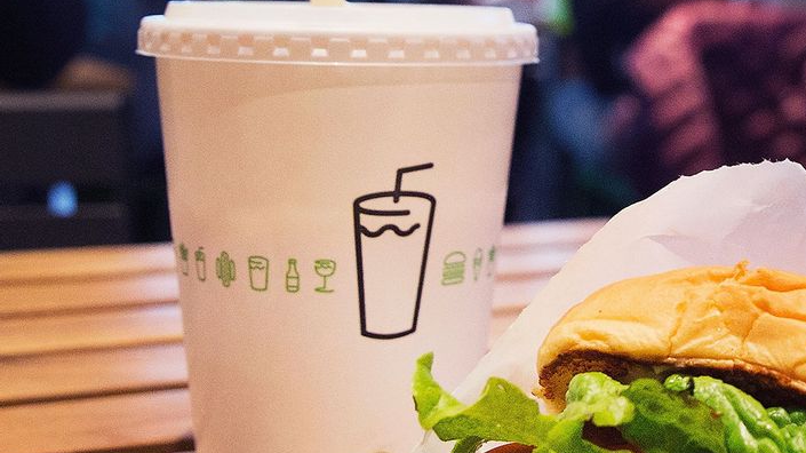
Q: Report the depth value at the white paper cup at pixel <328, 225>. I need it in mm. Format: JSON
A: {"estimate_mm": 527}
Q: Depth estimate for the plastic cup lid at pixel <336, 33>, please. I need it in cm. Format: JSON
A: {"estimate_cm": 51.5}
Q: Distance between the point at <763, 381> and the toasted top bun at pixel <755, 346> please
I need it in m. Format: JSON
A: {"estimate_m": 0.009}
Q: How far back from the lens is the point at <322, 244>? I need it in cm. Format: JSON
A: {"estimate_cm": 52.9}
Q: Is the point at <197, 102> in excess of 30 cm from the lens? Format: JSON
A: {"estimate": true}
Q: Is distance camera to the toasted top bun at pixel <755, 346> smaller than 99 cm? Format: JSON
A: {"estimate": true}
